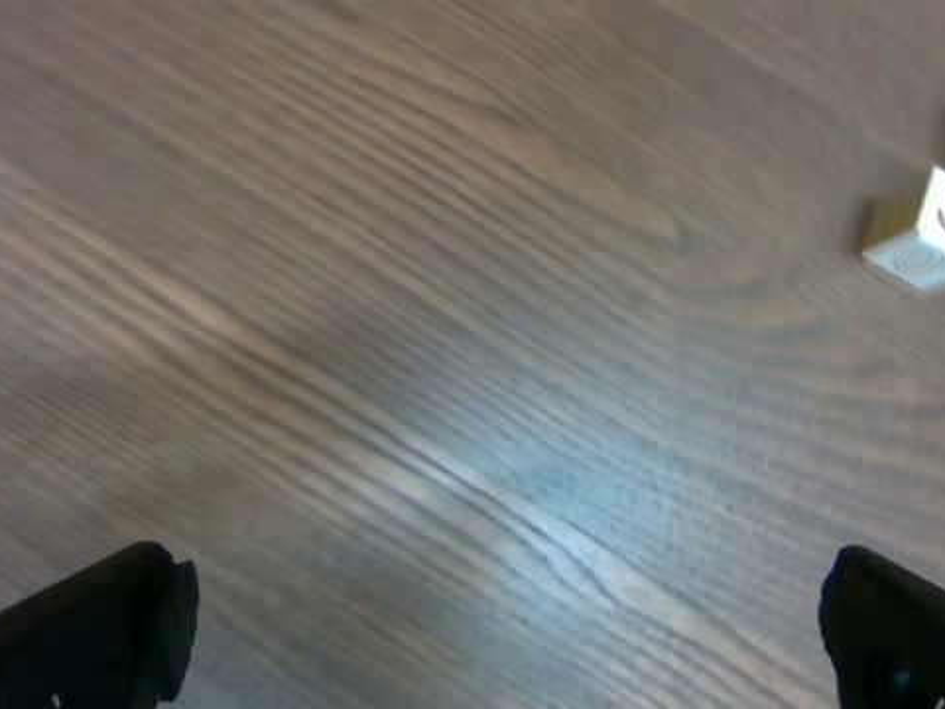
tool-frame planar TCP move to the cream lettered block @ <932, 229>: Right: 6.5 inches, then up: 0.4 inches
depth at the cream lettered block @ <932, 229>: 9.2 inches
